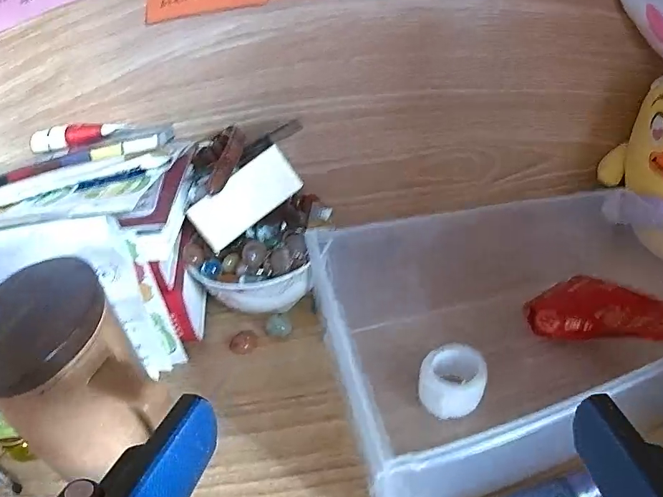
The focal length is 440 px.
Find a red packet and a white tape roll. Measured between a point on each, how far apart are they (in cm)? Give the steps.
Red packet: at (581, 307), depth ≈ 26.9 cm
White tape roll: at (453, 375), depth ≈ 25.0 cm
Difference across the image ≈ 9.5 cm
Depth difference = 26.9 - 25.0 = 1.9 cm
Distance = √(difference across the image² + depth difference²) = √(9.5² + 1.9²) = 9.7 cm
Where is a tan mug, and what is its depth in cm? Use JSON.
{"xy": [44, 346], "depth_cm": 13.6}
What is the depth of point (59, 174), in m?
0.20
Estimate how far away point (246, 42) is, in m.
0.27
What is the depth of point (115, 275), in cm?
20.7
